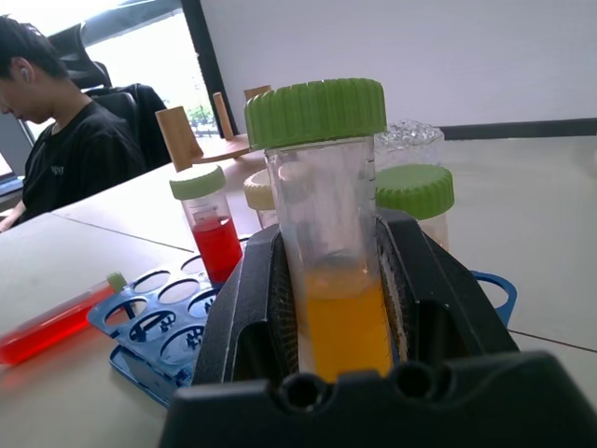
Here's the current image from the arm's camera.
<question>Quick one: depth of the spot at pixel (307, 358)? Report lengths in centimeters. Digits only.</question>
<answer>10.0</answer>
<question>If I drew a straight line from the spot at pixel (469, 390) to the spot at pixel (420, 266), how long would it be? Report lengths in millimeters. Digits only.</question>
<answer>24</answer>
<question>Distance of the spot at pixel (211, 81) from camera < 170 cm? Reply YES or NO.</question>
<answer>YES</answer>
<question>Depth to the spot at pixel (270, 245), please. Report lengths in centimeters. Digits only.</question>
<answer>8.9</answer>
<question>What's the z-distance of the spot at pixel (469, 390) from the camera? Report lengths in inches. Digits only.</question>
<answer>2.1</answer>
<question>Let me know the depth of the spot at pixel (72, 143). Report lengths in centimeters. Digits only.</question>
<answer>95.5</answer>
